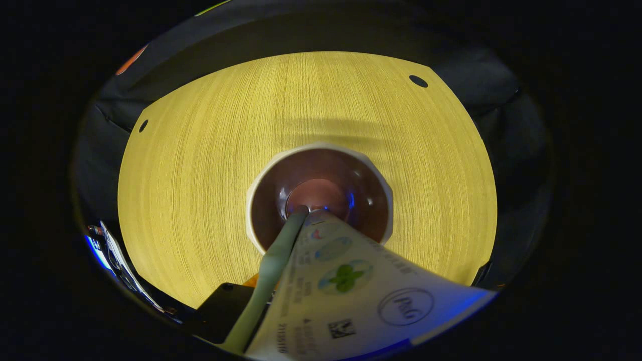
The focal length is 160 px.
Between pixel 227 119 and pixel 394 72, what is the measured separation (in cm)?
39.5

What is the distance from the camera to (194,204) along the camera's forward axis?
200 millimetres

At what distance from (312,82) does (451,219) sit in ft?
1.285

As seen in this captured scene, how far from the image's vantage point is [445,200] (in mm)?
219

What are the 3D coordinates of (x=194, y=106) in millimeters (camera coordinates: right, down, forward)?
(-275, -194, 232)

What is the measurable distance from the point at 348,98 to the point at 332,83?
0.053 m

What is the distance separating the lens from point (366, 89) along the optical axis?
0.252 metres

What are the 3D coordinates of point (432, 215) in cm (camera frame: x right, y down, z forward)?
(18.9, 6.2, 21.3)

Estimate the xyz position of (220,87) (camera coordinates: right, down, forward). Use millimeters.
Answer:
(-215, -236, 239)

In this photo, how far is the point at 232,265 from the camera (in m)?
0.187

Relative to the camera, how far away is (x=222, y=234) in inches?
7.71

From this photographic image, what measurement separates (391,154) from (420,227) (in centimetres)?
13.9

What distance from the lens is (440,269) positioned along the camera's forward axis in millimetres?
191

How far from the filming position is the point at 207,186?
0.675 ft

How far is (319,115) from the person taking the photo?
0.235 metres

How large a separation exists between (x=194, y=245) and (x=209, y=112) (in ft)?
0.923

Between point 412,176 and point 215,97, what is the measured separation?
1.347 feet

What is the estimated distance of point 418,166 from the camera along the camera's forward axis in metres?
0.226
